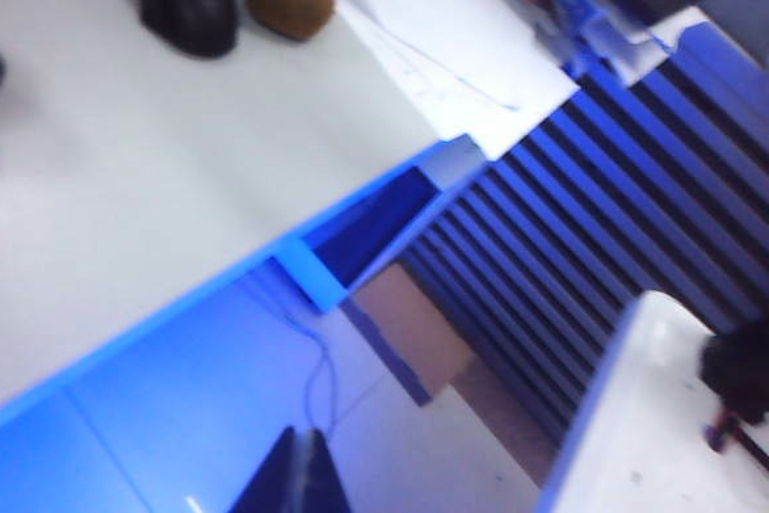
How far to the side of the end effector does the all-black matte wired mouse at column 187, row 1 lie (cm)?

left by 10.6

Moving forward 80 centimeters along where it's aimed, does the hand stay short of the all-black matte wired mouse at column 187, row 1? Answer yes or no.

no

